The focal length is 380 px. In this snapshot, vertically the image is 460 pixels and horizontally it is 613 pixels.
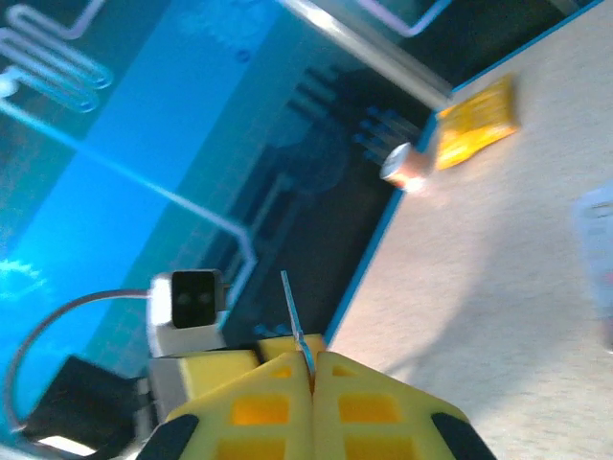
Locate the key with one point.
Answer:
(292, 310)

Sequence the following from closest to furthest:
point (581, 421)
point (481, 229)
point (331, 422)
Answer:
point (331, 422)
point (581, 421)
point (481, 229)

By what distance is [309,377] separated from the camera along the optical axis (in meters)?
0.077

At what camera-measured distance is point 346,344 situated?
67.5 centimetres

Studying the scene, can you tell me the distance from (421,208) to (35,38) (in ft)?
2.533

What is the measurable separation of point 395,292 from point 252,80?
521 millimetres

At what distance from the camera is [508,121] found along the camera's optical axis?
1.752ft

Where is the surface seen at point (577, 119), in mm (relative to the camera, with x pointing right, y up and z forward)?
(313, 133, 431)

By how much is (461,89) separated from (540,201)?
1.537 ft

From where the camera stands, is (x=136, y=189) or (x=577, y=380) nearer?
(x=577, y=380)

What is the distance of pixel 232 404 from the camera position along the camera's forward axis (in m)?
0.069

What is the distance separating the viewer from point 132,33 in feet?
2.392

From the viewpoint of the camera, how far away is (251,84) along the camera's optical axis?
785 millimetres

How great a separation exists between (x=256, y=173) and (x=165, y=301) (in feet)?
1.812

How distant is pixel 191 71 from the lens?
0.756 meters

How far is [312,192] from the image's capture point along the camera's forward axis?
0.812 meters

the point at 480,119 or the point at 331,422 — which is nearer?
the point at 331,422

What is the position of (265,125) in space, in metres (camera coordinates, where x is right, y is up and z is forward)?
(-0.089, 0.229, 0.791)
